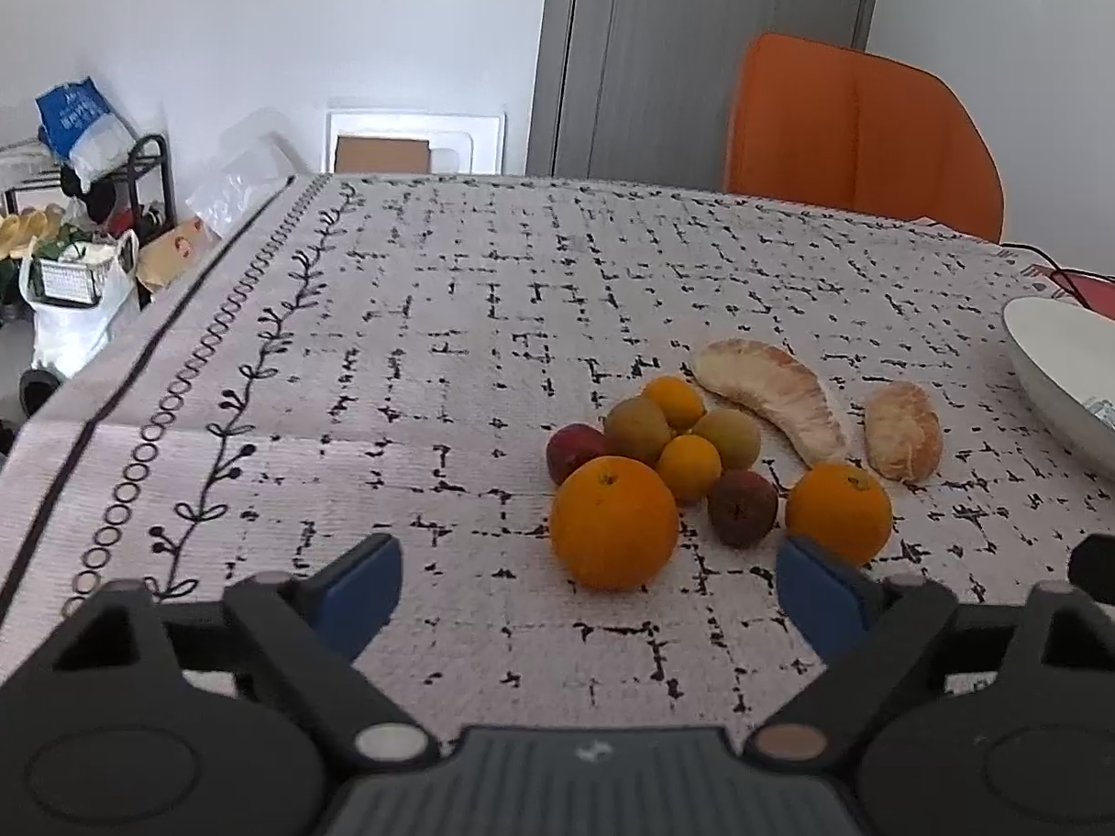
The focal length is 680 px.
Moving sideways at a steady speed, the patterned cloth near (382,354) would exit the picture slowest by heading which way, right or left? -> right
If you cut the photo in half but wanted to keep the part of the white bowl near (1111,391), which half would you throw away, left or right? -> left
